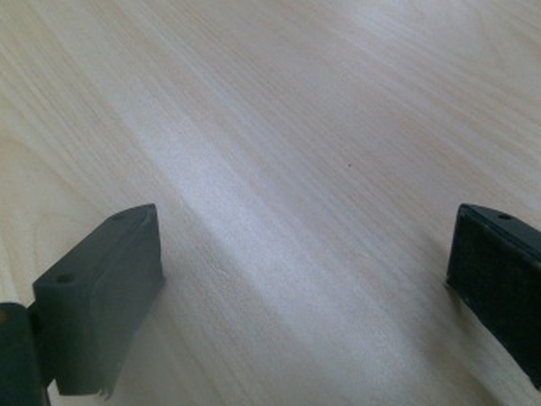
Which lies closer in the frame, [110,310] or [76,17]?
[110,310]

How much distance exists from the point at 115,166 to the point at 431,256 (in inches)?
4.07

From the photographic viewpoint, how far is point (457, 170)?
12.0cm

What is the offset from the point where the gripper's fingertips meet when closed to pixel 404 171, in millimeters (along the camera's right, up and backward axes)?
(34, 19, -7)

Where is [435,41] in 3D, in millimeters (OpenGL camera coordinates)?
(68, 66, -149)

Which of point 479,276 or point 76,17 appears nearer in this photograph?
point 479,276

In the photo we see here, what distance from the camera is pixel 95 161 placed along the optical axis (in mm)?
123

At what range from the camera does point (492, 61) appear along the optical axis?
144mm

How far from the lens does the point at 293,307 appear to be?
0.326 feet

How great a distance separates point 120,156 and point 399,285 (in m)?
0.097

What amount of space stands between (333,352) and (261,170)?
0.195 feet

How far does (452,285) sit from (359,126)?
0.198ft

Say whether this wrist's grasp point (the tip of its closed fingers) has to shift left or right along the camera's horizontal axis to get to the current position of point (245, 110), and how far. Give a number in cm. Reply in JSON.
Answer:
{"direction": "left", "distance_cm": 1.8}

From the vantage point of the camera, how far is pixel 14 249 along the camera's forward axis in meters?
0.108

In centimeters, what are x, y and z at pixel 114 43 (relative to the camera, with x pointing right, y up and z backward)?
(-6.5, 6.6, -15.1)

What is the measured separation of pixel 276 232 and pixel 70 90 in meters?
0.098

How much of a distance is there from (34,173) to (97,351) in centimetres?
8.4

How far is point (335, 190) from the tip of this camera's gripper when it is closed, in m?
0.017

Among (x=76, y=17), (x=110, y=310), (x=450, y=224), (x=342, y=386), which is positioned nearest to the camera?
(x=110, y=310)

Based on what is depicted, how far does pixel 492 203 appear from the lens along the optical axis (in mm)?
114

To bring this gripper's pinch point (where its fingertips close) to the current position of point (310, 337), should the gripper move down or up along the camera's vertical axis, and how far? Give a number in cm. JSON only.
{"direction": "down", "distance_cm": 2.7}

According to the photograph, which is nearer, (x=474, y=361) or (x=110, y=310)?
(x=110, y=310)

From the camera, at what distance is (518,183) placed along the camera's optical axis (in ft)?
0.383

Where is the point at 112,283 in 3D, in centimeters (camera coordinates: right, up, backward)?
(-2.9, -1.5, -6.7)

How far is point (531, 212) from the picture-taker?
0.112 m

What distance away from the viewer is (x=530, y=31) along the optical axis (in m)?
0.152

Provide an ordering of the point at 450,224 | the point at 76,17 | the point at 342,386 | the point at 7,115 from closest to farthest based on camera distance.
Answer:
the point at 342,386 < the point at 450,224 < the point at 7,115 < the point at 76,17
